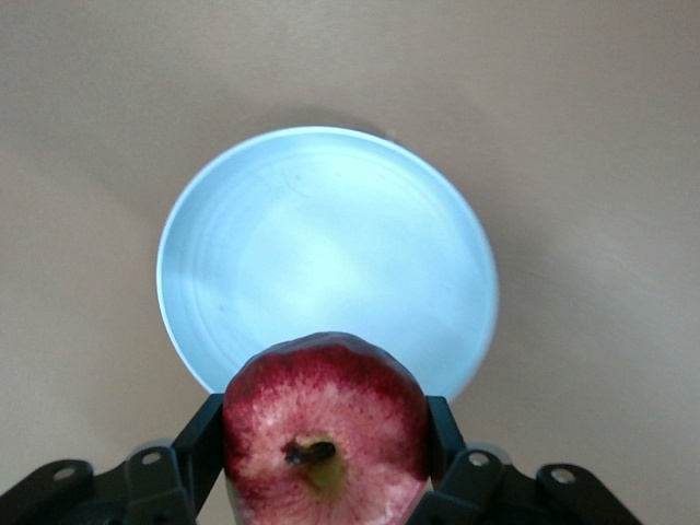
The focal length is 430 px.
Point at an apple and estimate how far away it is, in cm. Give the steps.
Pixel: (325, 426)
Opposite edges: (224, 428), (428, 428)
Size in pixels = 428 - 224 = 204 px
Real size ≈ 6.6 cm
Distance from the camera = focal length · real size / size in pixels = 430 · 6.6 / 204 = 13.9 cm
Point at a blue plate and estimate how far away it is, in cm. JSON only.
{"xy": [316, 252], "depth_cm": 25.6}
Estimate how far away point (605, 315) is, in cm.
26.4
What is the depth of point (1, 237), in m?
0.274
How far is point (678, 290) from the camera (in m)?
0.256
